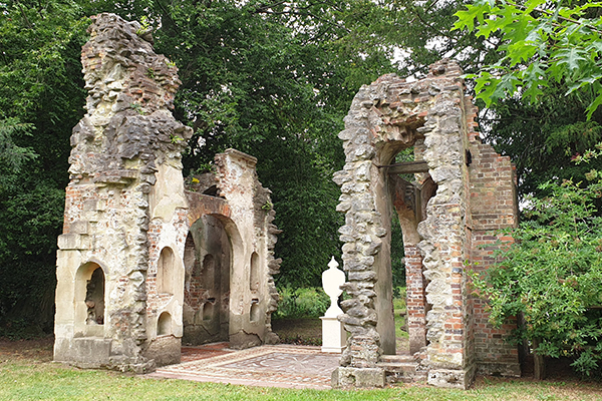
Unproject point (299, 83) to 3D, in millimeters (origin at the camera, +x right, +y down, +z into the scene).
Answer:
(-50, -3846, 17125)

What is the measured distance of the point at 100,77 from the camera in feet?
38.9

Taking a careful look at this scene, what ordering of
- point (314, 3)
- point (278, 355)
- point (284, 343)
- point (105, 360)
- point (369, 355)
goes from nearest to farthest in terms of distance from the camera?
point (369, 355) < point (105, 360) < point (278, 355) < point (284, 343) < point (314, 3)

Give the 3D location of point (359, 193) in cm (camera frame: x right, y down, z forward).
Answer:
(107, -12, 948)

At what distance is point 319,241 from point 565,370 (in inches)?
377

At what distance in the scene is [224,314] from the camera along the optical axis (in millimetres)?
16078

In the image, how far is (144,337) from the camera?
1057 cm

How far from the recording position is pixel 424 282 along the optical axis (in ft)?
43.8

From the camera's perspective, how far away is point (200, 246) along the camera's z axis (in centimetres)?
1579

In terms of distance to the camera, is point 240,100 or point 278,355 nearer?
point 278,355

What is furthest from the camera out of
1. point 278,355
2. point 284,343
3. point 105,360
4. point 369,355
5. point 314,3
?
point 314,3

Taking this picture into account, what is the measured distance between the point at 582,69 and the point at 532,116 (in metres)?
10.1

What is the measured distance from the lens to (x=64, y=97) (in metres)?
15.0

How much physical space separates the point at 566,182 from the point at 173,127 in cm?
819

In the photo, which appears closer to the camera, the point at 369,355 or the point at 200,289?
the point at 369,355

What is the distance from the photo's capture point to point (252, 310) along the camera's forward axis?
15008 millimetres

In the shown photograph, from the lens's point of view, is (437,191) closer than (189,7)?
Yes

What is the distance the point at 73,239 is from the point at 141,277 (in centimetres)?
178

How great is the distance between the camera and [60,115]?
15289 millimetres

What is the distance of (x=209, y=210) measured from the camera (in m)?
13.4

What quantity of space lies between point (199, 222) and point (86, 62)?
564 centimetres

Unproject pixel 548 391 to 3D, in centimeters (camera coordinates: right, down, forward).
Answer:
(377, 291, 793)

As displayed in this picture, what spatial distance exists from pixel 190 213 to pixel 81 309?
326 cm
